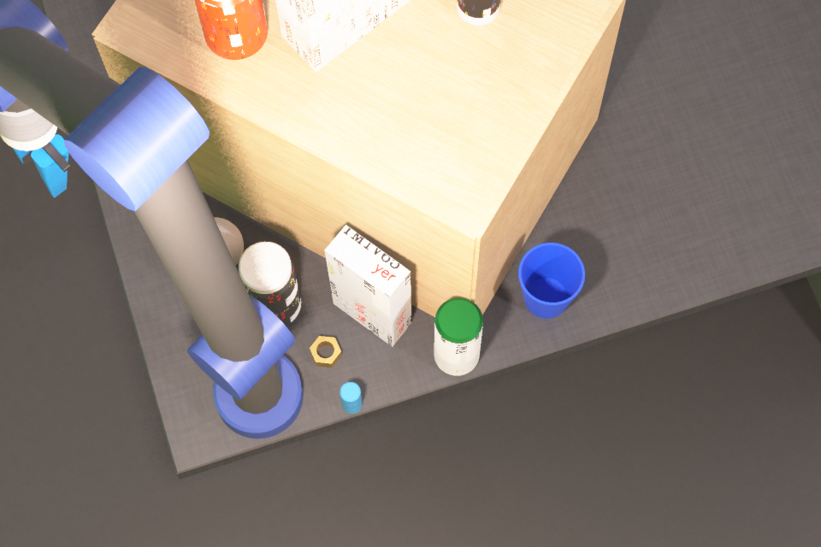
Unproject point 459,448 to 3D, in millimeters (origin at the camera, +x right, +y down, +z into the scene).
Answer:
(82, 293, 2670)

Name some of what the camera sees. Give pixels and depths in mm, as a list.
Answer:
- can (457, 336): 1736 mm
- jar (271, 279): 1760 mm

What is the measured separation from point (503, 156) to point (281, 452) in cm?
117.4

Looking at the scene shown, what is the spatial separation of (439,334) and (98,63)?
59.5 cm

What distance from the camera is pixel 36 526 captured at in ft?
8.63

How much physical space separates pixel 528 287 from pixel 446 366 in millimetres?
147

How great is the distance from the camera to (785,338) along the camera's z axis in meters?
2.73

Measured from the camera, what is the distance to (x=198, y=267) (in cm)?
141.4

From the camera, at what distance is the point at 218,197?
192.8 centimetres

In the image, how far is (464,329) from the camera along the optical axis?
5.704 ft

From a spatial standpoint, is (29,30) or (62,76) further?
(29,30)

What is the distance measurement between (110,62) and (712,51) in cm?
76.2

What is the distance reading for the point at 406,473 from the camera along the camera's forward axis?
8.713ft

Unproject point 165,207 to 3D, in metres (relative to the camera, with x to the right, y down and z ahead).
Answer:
(-0.200, -0.054, 1.302)

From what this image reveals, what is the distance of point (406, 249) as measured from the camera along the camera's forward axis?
1723 millimetres

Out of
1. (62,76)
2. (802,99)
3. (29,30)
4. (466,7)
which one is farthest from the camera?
(802,99)

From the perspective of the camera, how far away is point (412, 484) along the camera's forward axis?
104.31 inches

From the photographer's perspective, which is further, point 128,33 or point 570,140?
point 570,140
